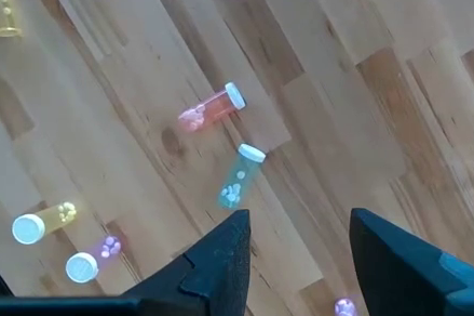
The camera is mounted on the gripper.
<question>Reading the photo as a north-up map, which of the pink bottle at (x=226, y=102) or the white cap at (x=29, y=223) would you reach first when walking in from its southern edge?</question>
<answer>the white cap</answer>
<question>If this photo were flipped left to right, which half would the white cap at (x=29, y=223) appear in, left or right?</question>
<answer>right</answer>
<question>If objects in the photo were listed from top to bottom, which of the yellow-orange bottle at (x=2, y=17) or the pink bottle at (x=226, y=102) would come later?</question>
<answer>the pink bottle</answer>
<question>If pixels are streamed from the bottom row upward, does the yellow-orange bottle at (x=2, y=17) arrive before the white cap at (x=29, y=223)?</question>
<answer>no</answer>
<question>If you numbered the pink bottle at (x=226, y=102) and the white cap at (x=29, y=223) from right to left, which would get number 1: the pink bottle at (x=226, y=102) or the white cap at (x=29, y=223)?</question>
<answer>the pink bottle</answer>
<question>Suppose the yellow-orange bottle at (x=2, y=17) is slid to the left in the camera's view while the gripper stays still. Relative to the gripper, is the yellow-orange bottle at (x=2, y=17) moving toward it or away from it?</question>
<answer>away from it</answer>
